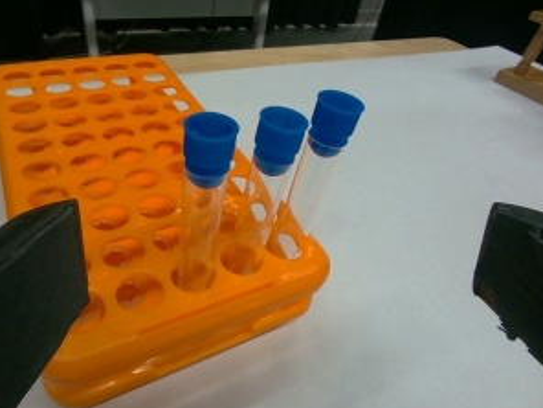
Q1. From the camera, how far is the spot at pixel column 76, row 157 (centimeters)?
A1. Approximately 20.7 cm

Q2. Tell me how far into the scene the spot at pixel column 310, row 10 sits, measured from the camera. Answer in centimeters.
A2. Approximately 244.8 cm

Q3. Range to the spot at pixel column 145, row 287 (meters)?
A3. Approximately 0.159 m

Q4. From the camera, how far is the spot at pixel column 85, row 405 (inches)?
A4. Approximately 6.0 in

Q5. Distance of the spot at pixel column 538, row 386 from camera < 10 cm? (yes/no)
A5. No

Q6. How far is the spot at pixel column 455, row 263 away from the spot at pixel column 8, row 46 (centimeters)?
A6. Approximately 179.4 cm

